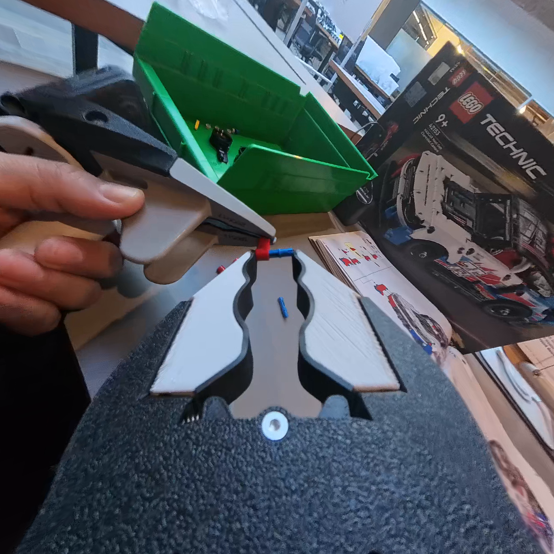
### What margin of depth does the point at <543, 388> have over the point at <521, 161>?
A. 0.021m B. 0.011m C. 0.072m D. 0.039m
C

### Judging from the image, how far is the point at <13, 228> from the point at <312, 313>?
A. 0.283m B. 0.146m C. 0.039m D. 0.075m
B

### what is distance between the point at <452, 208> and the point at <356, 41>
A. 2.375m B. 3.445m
B

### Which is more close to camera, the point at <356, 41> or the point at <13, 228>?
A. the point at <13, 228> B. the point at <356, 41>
A

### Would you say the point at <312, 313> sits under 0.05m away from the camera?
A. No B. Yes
A

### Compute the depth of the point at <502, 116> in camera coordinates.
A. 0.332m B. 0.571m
A

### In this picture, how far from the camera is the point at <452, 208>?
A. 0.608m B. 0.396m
B

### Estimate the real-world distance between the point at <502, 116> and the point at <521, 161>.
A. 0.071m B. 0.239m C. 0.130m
A

